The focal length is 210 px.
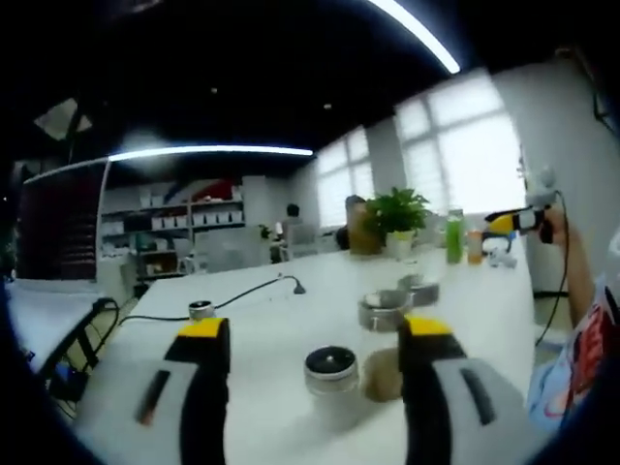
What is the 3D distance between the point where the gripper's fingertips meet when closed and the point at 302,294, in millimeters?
471

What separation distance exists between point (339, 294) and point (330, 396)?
1.437 ft

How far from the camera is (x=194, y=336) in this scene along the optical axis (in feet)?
0.256

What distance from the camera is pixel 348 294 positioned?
0.538 m

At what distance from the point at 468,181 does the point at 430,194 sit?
57.7cm

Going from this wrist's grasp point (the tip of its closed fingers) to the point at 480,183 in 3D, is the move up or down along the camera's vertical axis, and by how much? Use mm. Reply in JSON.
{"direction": "up", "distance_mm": 574}

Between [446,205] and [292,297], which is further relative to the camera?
[446,205]

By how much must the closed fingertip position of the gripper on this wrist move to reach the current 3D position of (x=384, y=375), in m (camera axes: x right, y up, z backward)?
(0.069, -0.092, -0.027)

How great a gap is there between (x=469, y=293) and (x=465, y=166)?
2226 millimetres

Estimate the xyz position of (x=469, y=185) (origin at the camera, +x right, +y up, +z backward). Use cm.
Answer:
(180.7, 51.5, -183.8)

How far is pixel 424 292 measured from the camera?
7.27 inches

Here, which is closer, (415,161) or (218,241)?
(218,241)

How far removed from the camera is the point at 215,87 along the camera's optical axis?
166.7cm

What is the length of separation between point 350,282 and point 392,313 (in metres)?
0.506

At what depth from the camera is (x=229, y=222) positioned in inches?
184.91

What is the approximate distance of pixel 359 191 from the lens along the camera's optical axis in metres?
3.481

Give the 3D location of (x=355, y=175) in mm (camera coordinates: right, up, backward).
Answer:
(714, 969, -3536)

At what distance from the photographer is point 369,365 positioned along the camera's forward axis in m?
0.155

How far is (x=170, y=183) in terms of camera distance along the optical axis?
403.5 centimetres

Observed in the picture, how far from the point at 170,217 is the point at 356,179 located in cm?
424.8

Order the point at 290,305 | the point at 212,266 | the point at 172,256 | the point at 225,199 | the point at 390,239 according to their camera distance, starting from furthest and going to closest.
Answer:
the point at 225,199
the point at 172,256
the point at 212,266
the point at 390,239
the point at 290,305

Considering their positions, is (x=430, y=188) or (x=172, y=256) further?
(x=172, y=256)

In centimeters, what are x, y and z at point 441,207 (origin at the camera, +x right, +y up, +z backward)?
(159.9, 27.4, -221.5)

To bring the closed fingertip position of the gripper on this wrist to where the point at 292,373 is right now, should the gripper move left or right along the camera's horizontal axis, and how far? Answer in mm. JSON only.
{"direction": "left", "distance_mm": 30}

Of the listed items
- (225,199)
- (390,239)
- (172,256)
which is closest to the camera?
(390,239)

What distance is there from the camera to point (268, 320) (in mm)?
407

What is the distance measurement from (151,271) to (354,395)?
16.583 ft
